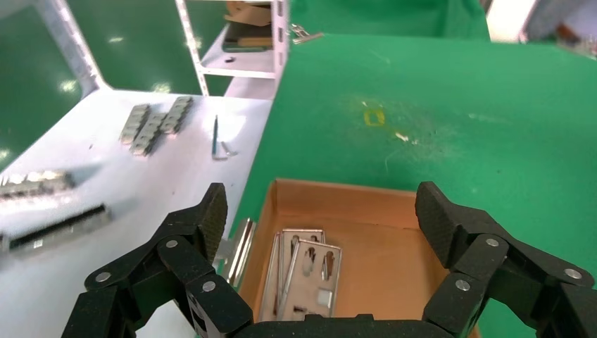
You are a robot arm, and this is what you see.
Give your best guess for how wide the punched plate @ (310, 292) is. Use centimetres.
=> 4.8
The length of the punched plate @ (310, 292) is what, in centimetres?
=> 7.0
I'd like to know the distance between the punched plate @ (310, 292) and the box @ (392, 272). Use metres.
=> 0.085
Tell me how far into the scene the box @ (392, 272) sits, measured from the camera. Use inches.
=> 12.0
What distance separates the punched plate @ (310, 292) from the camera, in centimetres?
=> 29.2
